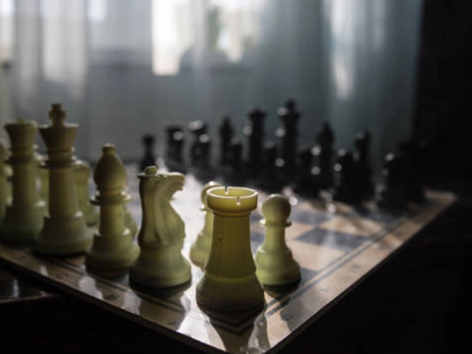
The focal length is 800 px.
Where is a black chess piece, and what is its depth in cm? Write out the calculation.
Location: (288, 135)
Edges: (288, 99), (288, 174)
Apparent size = 174 - 99 = 75 px
Real size: about 9.0 cm
Distance = focal length * real size / apparent size = 800 * 9.0 / 75 = 96.0 cm
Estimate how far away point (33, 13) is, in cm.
112.2
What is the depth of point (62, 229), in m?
0.676
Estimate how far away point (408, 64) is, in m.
1.186
